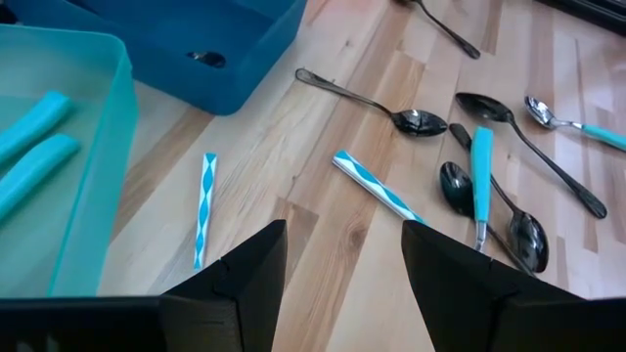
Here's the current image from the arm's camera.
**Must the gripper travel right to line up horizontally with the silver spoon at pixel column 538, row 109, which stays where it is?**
yes

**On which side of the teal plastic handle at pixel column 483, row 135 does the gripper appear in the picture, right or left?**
left

